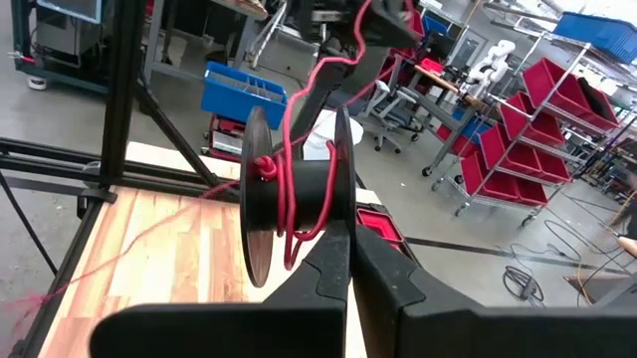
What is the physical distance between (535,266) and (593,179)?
3.507 meters

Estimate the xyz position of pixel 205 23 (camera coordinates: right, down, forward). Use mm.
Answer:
(-1058, -1452, 2948)

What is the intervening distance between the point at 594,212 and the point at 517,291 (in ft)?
11.614

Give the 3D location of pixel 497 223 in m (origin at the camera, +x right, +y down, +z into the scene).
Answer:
(1.906, 0.459, 3.447)

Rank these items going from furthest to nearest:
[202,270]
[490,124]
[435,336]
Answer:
[490,124]
[202,270]
[435,336]

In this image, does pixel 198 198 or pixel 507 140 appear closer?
pixel 198 198

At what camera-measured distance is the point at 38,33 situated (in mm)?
2019

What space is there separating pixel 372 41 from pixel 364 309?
13.83 inches

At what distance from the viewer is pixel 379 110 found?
149.62 inches

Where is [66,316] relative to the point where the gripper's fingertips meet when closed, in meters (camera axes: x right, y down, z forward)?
(-0.360, 0.169, 0.329)

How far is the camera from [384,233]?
88.4 cm

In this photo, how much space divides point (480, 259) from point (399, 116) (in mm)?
1893

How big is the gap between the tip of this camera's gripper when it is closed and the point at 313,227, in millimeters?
27

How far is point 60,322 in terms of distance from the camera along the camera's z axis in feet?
1.412

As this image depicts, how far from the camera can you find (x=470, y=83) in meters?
3.526

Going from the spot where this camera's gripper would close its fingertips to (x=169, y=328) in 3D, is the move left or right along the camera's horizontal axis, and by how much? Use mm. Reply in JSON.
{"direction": "left", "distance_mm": 26}

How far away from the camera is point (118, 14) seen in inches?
19.90

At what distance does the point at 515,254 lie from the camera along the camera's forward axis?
9.892 feet

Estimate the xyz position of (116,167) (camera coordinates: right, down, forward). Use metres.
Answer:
(-0.416, -0.027, 0.654)

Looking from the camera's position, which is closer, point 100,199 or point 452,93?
point 100,199

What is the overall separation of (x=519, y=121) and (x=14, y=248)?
3542 millimetres

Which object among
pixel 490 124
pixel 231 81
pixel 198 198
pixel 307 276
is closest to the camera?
pixel 307 276

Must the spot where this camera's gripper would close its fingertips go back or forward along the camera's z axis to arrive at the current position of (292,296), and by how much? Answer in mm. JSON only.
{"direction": "back", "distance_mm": 51}

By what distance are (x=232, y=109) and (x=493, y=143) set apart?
2.504 metres

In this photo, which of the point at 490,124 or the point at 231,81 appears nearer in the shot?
the point at 231,81

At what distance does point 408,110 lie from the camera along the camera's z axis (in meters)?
3.983

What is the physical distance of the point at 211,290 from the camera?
56.3 centimetres
